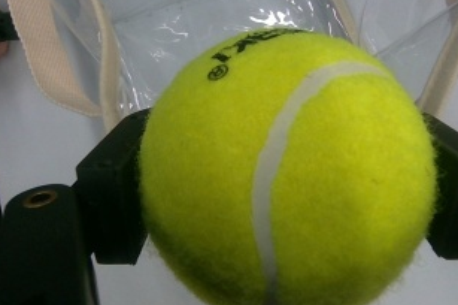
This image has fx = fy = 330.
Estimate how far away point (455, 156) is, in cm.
7.6
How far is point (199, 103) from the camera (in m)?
0.064
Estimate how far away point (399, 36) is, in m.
0.327
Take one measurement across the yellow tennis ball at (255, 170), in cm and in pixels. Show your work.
Actual size ~ 6.2 cm
Opposite edges: (140, 170), (434, 170)
Apparent size = 434 - 140 = 294 px
